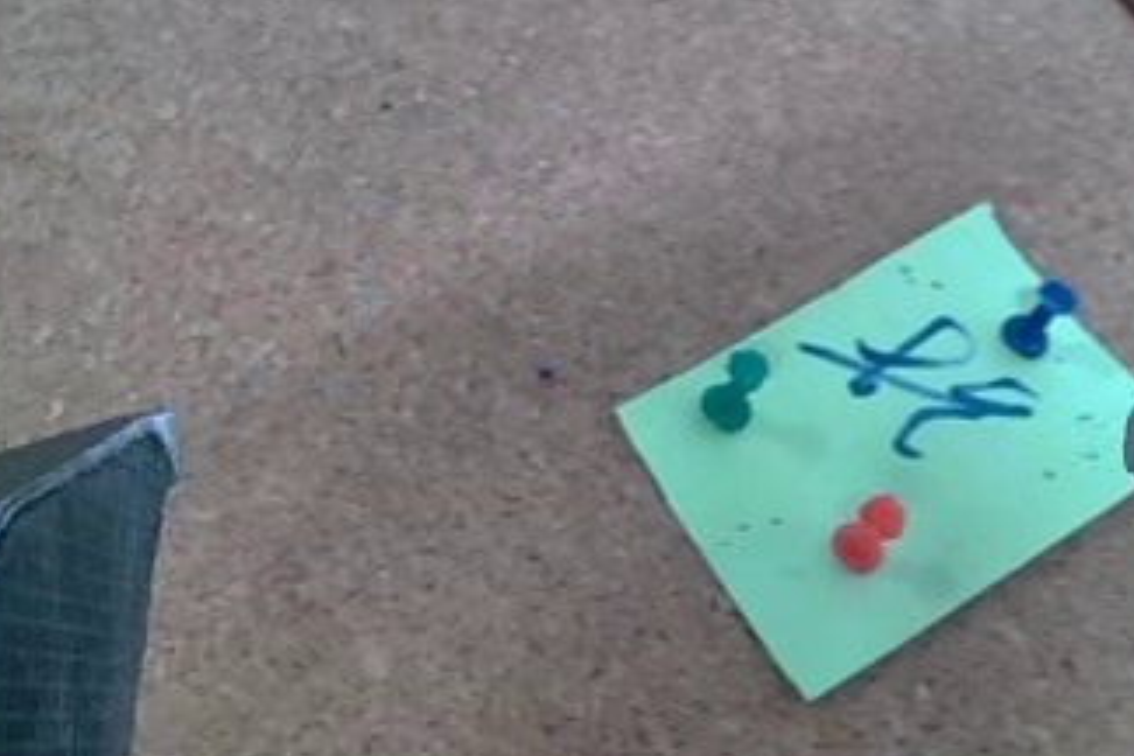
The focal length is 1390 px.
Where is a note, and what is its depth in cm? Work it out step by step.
Position in the image: (890, 435)
Edge pixels: (811, 301), (994, 583)
Span in the image = sqrt((994 - 811)**2 + (583 - 301)**2) = 336 px
Real span ~ 5.1 cm
Depth = focal length * real span / span in the image = 1390 * 5.1 / 336 = 21.1 cm
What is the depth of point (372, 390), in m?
0.207
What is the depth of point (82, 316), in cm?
21.1
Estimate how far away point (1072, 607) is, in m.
0.193
